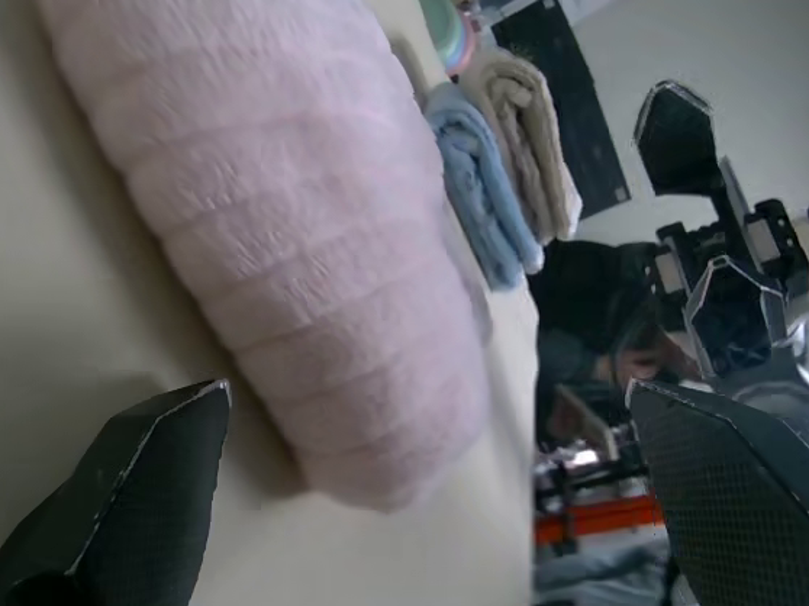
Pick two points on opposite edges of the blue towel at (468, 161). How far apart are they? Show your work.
Physical size ~ 16.5 cm
Edge pixels: (437, 87), (520, 280)
Size in pixels = sqrt((520 - 437)**2 + (280 - 87)**2) = 210 px
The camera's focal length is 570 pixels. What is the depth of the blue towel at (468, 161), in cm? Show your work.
Distance from the camera = focal length * physical size / size in pixels = 570 * 16.5 / 210 = 44.8 cm
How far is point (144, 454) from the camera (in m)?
0.069
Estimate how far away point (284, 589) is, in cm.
10.7
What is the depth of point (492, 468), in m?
0.279
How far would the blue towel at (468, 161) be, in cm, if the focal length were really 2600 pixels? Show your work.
Distance from the camera = focal length * physical size / size in pixels = 2600 * 16.5 / 210 = 204.3 cm
